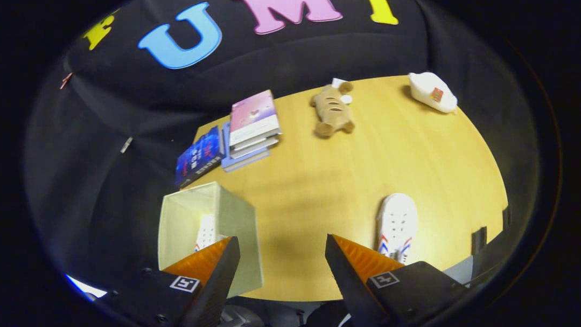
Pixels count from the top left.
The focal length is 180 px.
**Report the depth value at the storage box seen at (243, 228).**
0.363 m

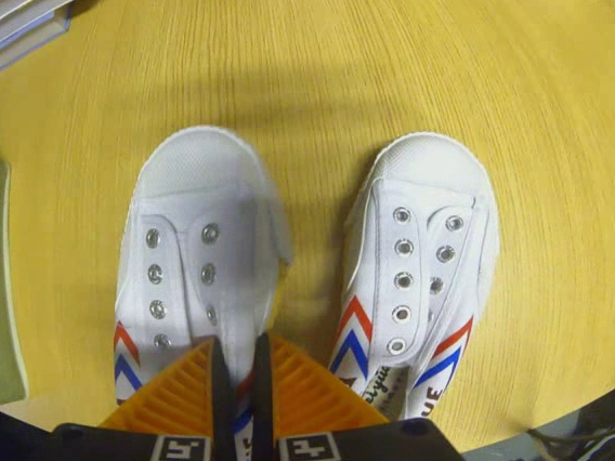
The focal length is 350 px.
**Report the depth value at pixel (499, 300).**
0.209 m

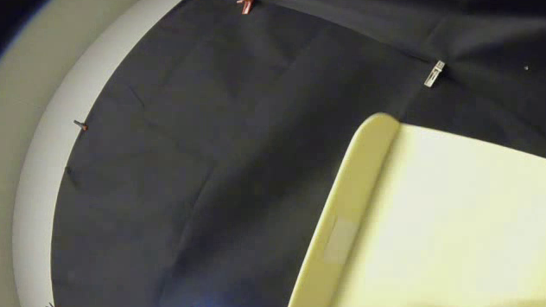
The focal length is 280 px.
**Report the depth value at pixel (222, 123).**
0.853 m

